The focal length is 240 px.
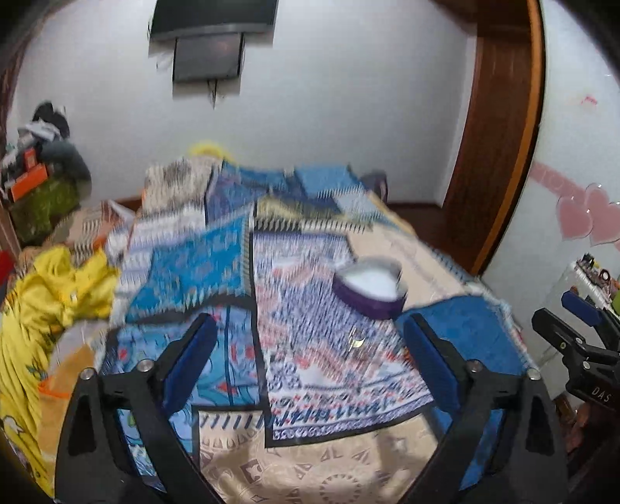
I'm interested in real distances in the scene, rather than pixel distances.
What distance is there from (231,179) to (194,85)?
36.90 inches

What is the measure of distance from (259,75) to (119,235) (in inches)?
46.44

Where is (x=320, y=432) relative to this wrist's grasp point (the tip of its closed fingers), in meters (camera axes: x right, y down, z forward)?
(0.008, 0.110, 0.018)

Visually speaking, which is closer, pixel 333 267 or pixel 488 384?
pixel 488 384

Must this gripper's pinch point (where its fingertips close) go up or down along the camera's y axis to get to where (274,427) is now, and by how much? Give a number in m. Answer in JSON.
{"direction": "down", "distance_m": 0.107}

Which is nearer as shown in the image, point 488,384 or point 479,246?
point 488,384

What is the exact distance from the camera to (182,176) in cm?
56.8

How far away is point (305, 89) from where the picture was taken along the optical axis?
4.077 ft

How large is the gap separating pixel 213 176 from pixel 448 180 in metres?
2.129

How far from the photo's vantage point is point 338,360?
23.0 cm

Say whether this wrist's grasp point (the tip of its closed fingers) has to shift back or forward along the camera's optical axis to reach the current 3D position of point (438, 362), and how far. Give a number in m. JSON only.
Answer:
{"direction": "back", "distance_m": 0.059}

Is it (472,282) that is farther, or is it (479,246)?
(479,246)

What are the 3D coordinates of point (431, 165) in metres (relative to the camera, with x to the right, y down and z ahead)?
(1.096, -0.765, 1.875)

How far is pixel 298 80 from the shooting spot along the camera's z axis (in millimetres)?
1193

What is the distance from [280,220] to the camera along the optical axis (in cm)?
42.8

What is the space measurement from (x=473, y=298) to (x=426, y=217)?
1920 mm

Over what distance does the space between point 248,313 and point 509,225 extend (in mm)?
1321

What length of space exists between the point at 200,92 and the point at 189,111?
131 millimetres

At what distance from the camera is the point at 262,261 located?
0.357 m

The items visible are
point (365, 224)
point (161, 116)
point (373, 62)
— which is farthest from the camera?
point (373, 62)

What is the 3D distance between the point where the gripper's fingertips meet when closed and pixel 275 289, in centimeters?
19.5

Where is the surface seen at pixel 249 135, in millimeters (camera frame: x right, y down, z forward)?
(-378, -706, 1325)

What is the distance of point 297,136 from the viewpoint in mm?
1420

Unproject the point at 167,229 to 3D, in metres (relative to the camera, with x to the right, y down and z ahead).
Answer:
(-0.345, -0.049, 0.497)

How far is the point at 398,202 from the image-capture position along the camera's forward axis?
6.585ft

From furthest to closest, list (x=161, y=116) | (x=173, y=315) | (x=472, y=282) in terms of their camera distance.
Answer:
(x=161, y=116)
(x=472, y=282)
(x=173, y=315)

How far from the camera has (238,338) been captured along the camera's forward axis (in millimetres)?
213
